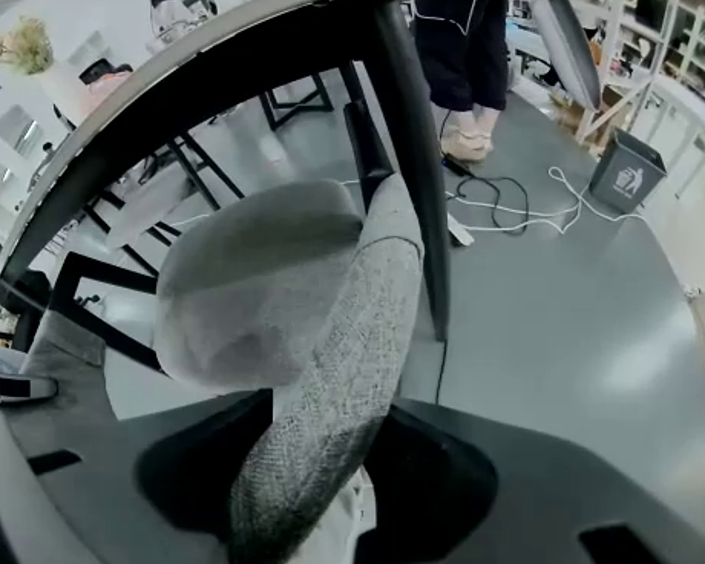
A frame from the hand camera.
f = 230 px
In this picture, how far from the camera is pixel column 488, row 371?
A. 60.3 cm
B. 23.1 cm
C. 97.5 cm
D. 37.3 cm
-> A
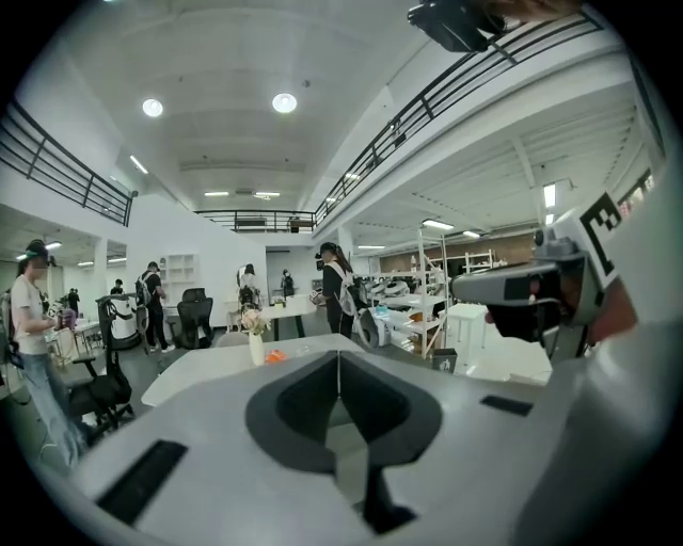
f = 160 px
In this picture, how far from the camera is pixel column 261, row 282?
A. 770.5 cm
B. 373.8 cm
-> B
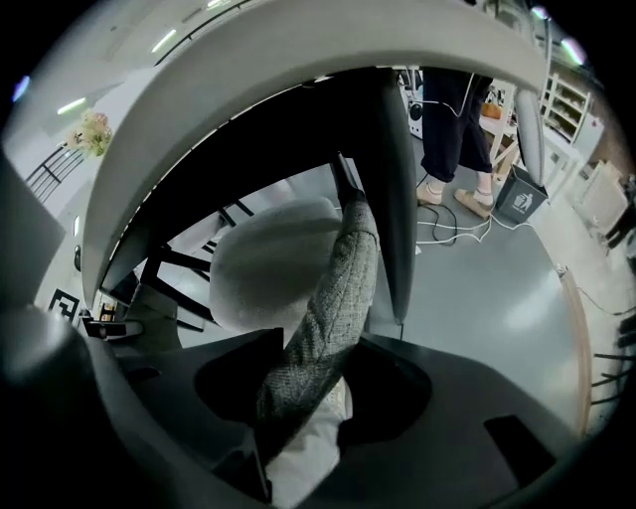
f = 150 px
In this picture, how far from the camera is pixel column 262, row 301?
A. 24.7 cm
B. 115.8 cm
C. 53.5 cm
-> A
